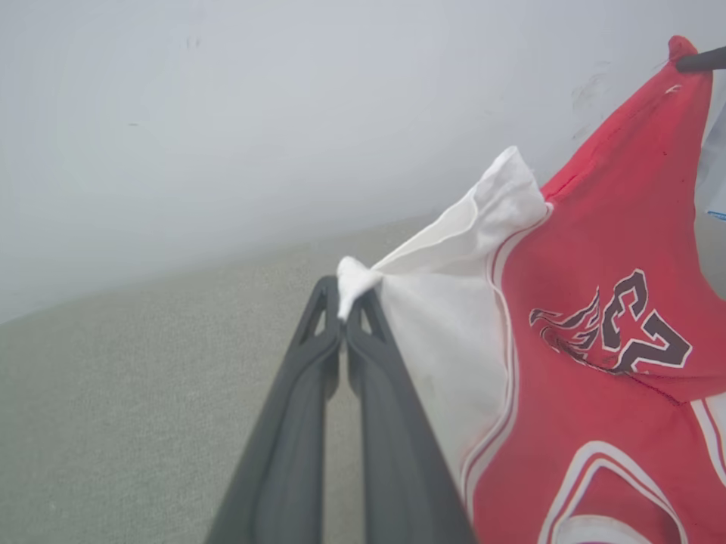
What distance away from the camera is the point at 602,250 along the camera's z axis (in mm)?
287

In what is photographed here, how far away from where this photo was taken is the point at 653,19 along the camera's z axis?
2.250 feet

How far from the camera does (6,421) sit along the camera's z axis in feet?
1.077

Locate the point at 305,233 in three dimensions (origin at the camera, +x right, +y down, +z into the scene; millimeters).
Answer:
(-106, -73, 688)

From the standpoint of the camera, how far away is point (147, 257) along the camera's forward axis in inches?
24.10

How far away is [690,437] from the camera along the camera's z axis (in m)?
0.295

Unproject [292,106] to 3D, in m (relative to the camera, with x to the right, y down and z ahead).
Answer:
(-0.107, -0.252, 0.551)

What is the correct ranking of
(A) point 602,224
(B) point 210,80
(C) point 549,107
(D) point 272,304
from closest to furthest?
(A) point 602,224, (D) point 272,304, (B) point 210,80, (C) point 549,107

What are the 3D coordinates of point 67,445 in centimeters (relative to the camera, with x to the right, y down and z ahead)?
(-25.1, 14.8, 30.5)

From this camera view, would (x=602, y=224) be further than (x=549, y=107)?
No

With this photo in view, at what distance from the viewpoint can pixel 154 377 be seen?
354 mm

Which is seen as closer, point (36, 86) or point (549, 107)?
point (36, 86)

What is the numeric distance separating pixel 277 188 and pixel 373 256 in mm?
243

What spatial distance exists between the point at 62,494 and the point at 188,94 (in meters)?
0.472

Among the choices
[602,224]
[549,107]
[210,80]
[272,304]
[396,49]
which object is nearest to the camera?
[602,224]

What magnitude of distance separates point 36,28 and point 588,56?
87.4cm

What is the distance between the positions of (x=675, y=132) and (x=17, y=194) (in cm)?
75.9

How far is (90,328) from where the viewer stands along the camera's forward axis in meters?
0.415

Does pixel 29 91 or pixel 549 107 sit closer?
pixel 29 91

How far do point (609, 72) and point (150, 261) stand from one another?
0.946 metres

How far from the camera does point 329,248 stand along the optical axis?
517 millimetres

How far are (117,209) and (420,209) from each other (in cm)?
52.9

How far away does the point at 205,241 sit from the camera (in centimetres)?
63.1
